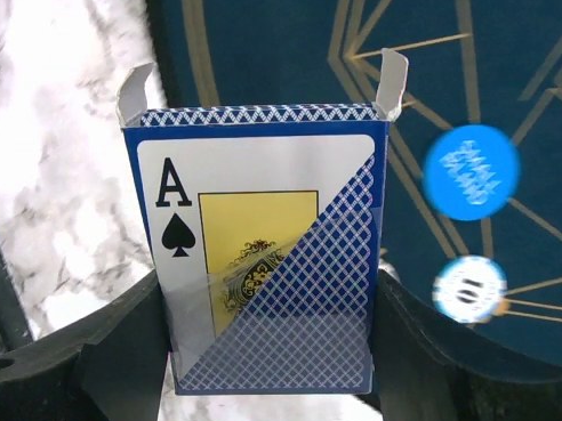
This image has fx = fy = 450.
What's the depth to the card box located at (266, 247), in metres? approx. 0.121 metres
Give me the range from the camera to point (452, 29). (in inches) approx. 8.7 inches
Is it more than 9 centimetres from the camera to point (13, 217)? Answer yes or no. yes
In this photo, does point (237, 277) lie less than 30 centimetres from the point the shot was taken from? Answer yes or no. yes
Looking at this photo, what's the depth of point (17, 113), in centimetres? approx. 21.8 centimetres
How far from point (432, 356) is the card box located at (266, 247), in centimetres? approx. 5.6 centimetres
